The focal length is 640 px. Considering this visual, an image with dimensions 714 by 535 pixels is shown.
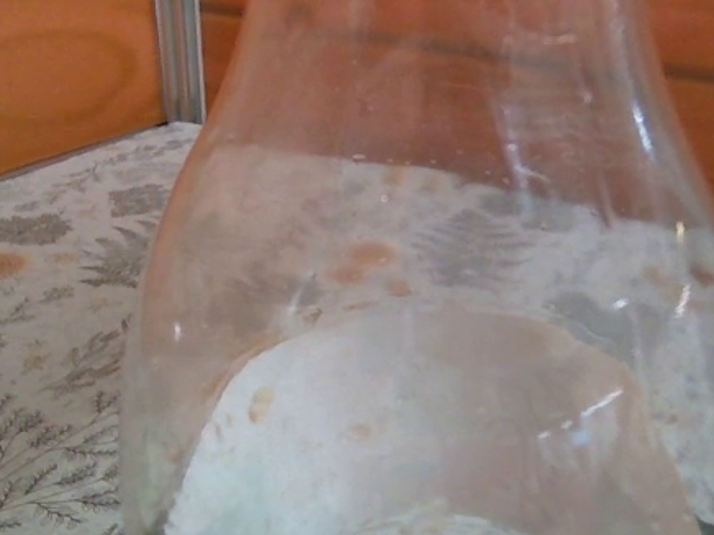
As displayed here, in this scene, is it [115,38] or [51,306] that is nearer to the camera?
[51,306]

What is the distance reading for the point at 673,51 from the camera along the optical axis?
56.4 cm

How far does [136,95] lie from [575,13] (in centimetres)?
50.2

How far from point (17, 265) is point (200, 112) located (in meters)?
0.394

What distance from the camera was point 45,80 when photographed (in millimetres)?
655

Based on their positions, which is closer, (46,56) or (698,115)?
(698,115)

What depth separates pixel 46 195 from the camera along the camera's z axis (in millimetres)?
554

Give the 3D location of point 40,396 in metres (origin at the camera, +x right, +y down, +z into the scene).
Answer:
(-0.154, 0.063, 0.325)

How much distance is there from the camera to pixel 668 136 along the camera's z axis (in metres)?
0.553

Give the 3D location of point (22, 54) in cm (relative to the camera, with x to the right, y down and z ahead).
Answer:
(-31.1, -19.8, 62.8)

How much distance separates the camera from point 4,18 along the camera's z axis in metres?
0.604

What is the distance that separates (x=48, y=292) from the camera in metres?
0.414

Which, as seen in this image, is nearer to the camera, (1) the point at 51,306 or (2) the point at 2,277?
(1) the point at 51,306

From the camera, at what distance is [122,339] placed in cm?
37.2

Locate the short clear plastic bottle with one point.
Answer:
(451, 382)

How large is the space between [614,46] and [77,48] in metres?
0.527

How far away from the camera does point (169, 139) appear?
0.704 meters

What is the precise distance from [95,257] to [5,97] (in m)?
0.267
